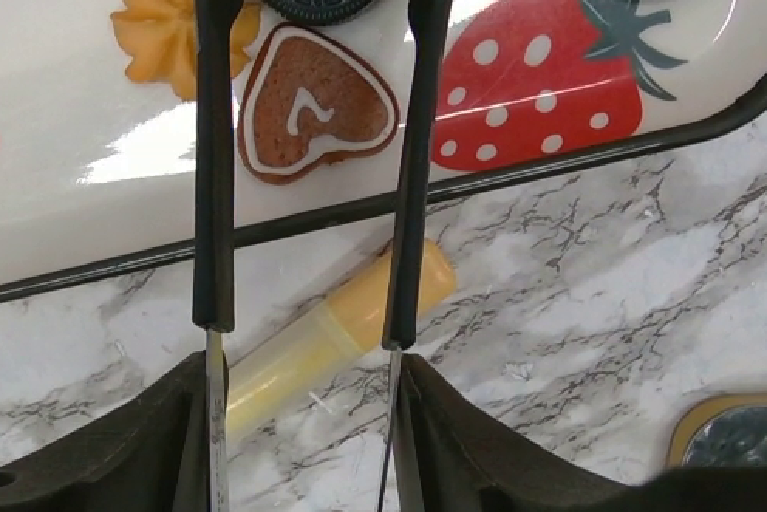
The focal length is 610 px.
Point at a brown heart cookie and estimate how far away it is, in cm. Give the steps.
Position in the image: (317, 107)
Edge pixels: (246, 90), (386, 144)
Size in the image = sqrt((386 - 246)^2 + (144 - 90)^2) = 150 px
Actual size: about 4.5 cm
Distance from the camera = focal length * actual size / size in the image = 610 * 4.5 / 150 = 18.3 cm
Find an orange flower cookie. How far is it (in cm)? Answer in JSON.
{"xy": [155, 27], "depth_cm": 17.4}
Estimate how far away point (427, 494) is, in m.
0.095
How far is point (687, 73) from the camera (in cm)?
19.4
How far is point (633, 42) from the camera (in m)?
0.191
